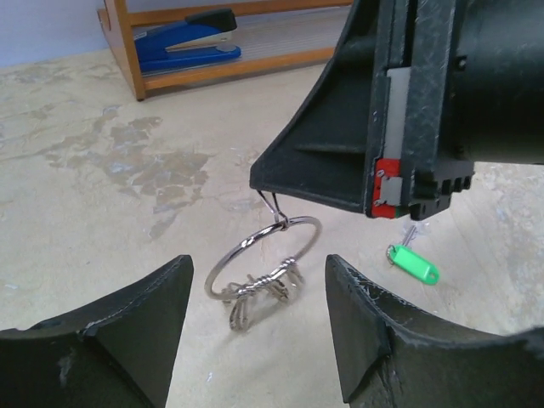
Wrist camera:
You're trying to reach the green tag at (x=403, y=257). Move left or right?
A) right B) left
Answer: A
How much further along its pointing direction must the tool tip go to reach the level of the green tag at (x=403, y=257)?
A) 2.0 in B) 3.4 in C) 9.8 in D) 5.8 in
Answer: B
